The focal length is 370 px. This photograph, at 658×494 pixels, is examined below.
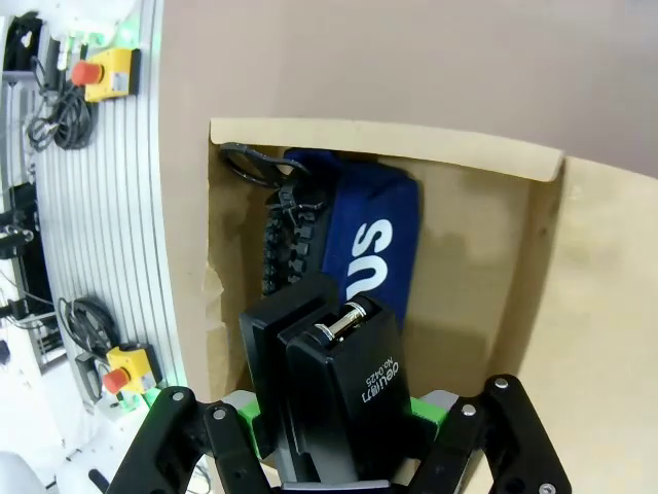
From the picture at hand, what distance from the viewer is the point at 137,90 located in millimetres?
490

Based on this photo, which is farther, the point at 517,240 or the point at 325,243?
the point at 517,240

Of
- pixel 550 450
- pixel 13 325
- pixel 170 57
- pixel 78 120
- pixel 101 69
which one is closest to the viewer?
pixel 550 450

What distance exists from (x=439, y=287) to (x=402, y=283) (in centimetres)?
3.2

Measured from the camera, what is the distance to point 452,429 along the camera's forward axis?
3.63 inches

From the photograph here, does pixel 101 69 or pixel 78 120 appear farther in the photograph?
pixel 78 120

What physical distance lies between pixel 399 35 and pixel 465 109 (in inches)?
2.71

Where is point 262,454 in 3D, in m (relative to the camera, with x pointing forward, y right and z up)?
(0.106, -0.021, -0.064)

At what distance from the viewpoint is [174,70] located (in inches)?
11.67

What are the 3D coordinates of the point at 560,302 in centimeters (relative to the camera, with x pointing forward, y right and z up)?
(14.5, 10.4, -2.2)

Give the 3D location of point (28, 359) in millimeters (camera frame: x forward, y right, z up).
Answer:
(704, -775, -271)

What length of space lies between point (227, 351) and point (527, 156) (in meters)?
0.221

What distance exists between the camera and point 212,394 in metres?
0.250

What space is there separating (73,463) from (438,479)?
0.669 metres

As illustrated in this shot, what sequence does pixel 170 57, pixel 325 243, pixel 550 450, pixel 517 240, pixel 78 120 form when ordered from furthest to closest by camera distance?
pixel 78 120 → pixel 170 57 → pixel 517 240 → pixel 325 243 → pixel 550 450

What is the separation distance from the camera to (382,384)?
0.098 m

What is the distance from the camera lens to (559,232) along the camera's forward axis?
139 mm

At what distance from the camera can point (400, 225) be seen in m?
0.220

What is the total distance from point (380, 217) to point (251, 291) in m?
0.115

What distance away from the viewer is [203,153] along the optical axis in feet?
0.996

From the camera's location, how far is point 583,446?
0.153 m

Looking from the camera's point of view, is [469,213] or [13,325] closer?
[469,213]

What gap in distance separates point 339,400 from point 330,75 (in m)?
0.230
